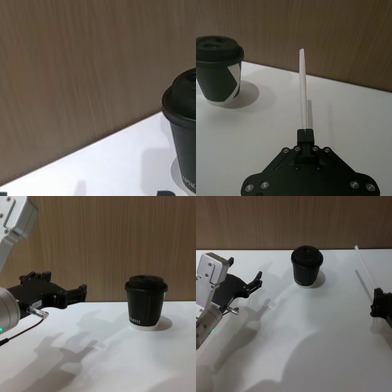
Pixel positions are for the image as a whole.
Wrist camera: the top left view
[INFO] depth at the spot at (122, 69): 431 mm
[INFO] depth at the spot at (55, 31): 372 mm
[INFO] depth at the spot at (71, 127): 418 mm
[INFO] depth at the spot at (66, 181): 374 mm
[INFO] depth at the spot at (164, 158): 386 mm
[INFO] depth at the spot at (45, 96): 388 mm
